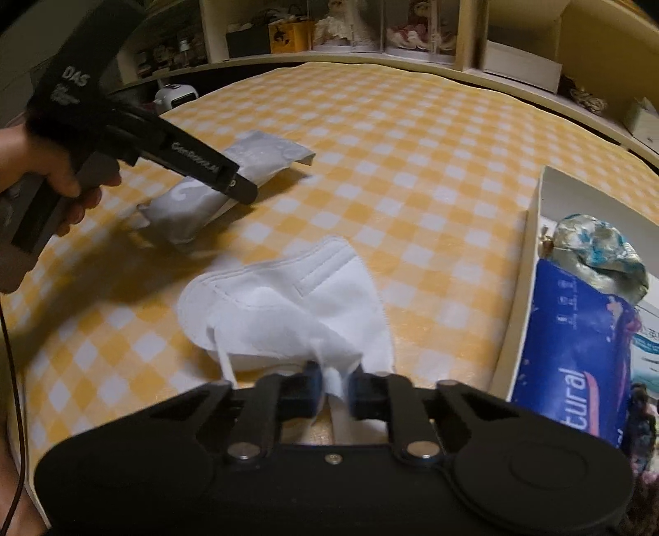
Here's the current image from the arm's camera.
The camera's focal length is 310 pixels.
The distance between the camera and the pouch @ (258,155) comes out to 243 mm.
The nearer to the camera, of the blue pack @ (577,351) and the open box @ (531,256), is the blue pack.
Of the two, the spot at (516,88) and the spot at (540,263), the one nearest the camera is the spot at (540,263).
The white face mask @ (297,305) is at a depth of 137 mm.
Looking at the spot at (157,352) and the spot at (247,426), the camera sits closer to the spot at (247,426).
The spot at (295,90) is farther from the camera than the spot at (435,205) by 171 mm.
